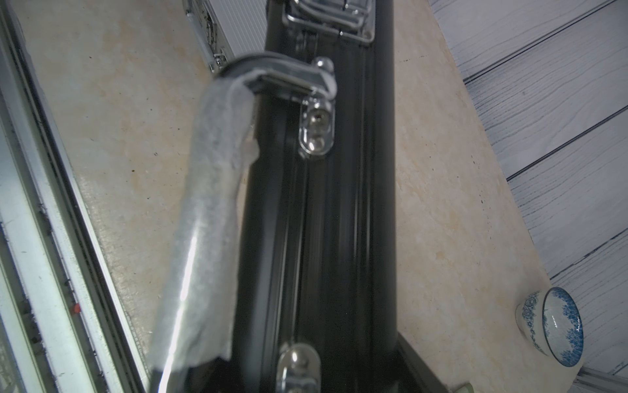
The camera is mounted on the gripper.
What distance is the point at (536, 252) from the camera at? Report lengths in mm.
449 millimetres
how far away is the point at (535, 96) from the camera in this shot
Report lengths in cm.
42.0 centimetres
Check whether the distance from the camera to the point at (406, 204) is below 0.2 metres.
no
